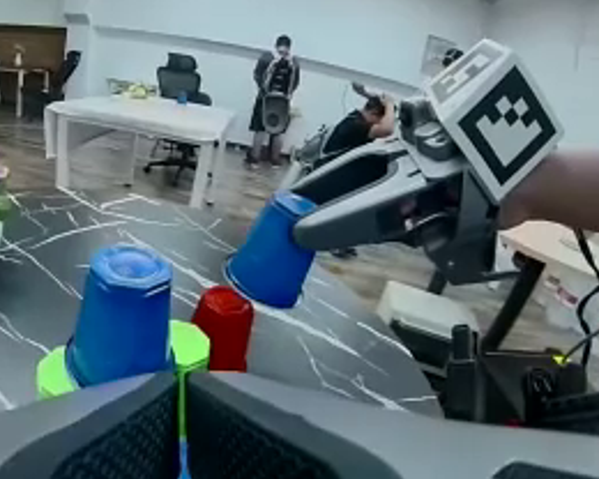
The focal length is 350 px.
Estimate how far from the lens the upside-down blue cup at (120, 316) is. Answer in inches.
6.4
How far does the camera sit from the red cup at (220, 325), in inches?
11.6
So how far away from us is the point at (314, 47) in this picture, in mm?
4243
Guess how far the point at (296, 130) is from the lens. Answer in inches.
182.9
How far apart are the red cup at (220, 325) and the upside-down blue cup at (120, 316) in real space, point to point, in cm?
13.9
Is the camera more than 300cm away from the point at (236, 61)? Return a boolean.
True
